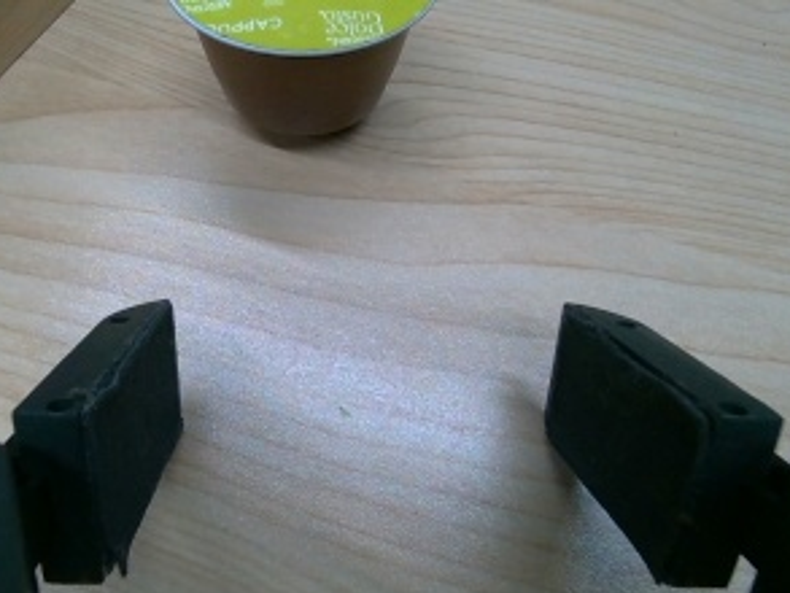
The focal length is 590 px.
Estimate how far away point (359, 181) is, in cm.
13.2
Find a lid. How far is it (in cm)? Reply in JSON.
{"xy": [295, 28], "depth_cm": 10.2}
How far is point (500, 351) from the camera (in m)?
0.11
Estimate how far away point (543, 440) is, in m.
0.10
